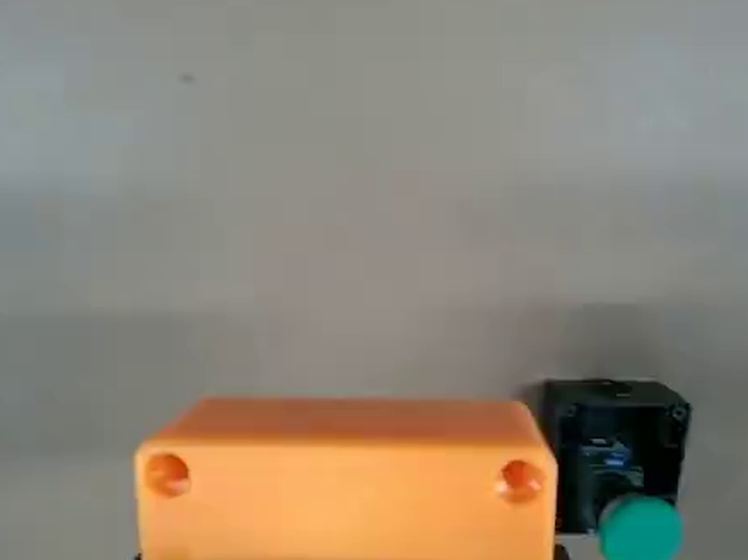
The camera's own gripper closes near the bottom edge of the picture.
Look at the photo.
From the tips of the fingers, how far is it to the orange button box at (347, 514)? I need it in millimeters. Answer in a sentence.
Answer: I'd put it at 42 millimeters.
